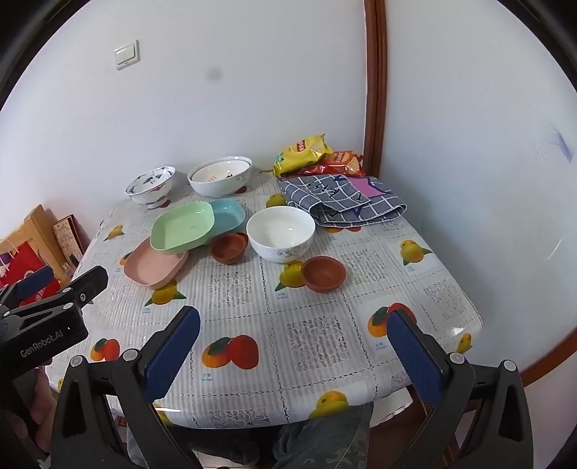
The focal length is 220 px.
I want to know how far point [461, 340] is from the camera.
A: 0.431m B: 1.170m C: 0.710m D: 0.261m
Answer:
D
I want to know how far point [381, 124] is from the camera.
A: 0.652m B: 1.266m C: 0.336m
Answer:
A
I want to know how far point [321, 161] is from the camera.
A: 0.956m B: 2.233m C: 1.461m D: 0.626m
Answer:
D
